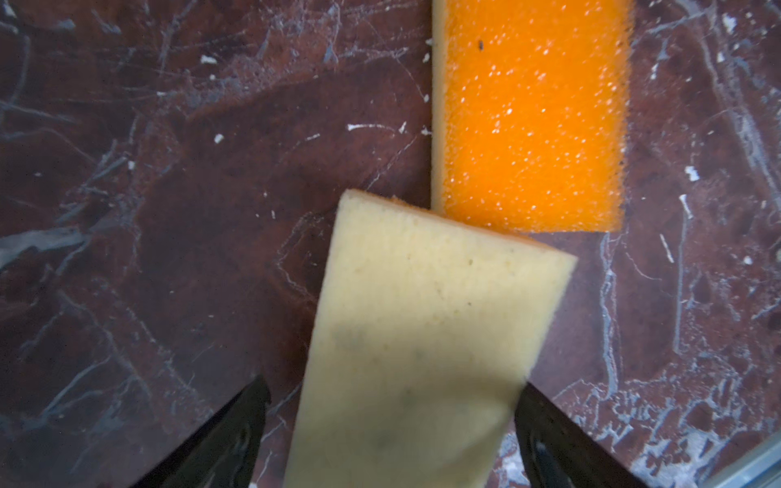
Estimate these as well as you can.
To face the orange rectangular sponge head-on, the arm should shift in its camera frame up.
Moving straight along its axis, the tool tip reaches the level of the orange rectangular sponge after 0.049 m.
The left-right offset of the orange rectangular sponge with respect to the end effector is 0.050 m to the right.
